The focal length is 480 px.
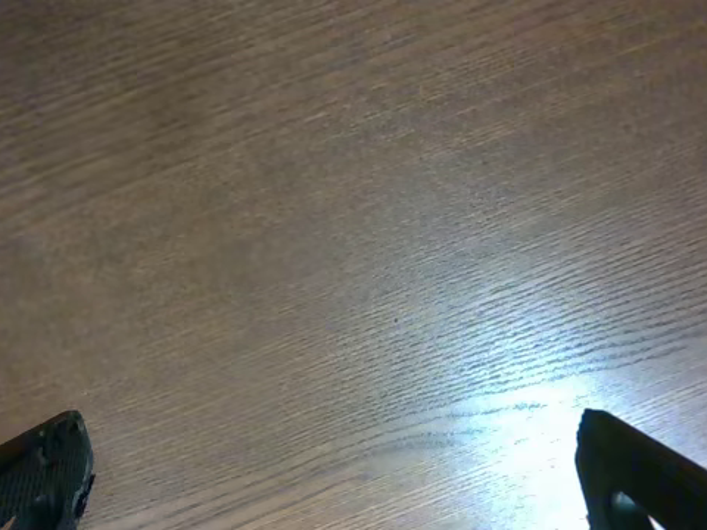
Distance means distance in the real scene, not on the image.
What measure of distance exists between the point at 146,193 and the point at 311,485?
0.157 metres

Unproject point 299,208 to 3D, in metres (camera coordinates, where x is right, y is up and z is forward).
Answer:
(-0.023, 0.024, 0.201)

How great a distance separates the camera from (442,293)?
22.2 cm

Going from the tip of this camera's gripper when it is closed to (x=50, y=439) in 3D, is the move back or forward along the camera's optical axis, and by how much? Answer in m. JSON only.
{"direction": "back", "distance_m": 0.017}

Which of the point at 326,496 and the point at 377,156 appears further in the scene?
the point at 326,496

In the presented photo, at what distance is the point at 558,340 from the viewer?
238mm

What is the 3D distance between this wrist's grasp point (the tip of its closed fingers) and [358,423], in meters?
0.141

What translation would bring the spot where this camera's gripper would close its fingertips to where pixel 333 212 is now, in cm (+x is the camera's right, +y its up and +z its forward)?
(-0.2, 5.7, 11.0)

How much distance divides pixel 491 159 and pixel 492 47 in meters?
0.046

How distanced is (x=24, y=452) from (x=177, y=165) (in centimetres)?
13.8

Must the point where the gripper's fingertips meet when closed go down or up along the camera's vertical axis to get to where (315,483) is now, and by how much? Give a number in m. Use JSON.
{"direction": "down", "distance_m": 0.073}

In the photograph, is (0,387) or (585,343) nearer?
(0,387)

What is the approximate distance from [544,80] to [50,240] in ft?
0.711

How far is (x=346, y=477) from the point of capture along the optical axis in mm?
236

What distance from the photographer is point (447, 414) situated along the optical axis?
9.33 inches

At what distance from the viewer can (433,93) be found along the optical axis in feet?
0.658

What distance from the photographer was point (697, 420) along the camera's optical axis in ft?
0.868

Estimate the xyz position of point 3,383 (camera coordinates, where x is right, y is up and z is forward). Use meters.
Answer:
(-0.152, -0.052, 0.196)

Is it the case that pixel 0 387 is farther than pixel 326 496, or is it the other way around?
pixel 326 496

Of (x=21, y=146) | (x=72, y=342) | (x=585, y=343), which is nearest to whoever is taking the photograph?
(x=21, y=146)

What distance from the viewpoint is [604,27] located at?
0.679 ft

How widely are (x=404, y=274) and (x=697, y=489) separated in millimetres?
152

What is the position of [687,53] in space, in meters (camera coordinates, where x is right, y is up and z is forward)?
(0.145, 0.092, 0.216)

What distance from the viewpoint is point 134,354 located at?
0.203 m

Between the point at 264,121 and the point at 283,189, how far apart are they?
2.8cm

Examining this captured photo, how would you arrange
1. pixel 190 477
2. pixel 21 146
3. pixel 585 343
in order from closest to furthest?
pixel 21 146, pixel 190 477, pixel 585 343

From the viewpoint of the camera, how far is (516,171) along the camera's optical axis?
0.215m
